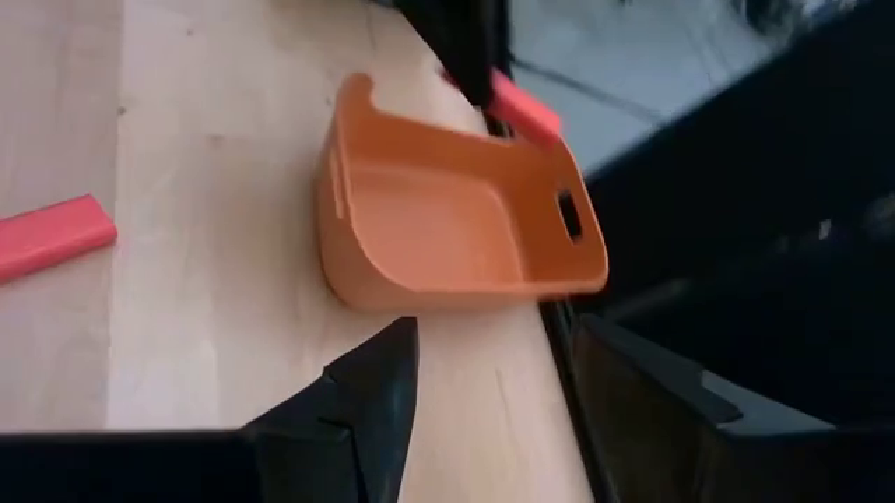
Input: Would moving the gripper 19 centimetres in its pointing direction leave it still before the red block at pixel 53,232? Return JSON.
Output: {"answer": false}
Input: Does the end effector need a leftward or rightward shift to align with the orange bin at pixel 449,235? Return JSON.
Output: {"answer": "left"}
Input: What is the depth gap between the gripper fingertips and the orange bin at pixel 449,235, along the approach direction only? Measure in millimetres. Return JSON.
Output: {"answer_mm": 252}
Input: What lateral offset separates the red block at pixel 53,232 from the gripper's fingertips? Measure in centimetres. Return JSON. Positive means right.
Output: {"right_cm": -19.7}
